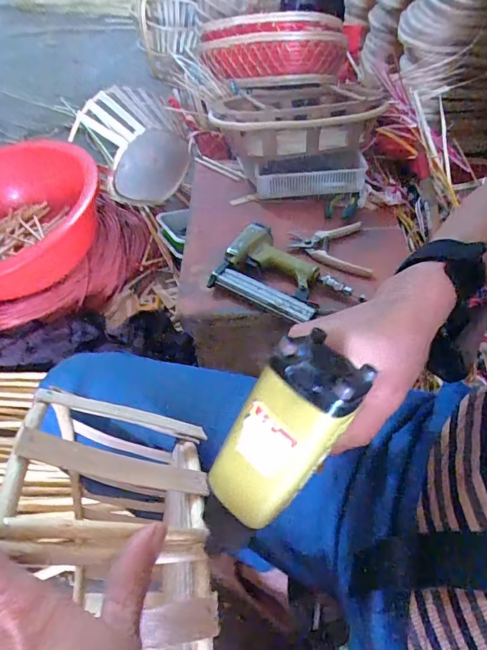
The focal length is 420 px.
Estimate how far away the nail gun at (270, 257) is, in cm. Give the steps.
Edge pixels: (231, 243), (326, 314)
Actual size ≈ 20.5 cm
Size in pixels = sqrt((326 - 231)^2 + (314 - 243)^2) = 119 px
Depth = focal length * actual size / size in pixels = 420 * 20.5 / 119 = 72.4 cm
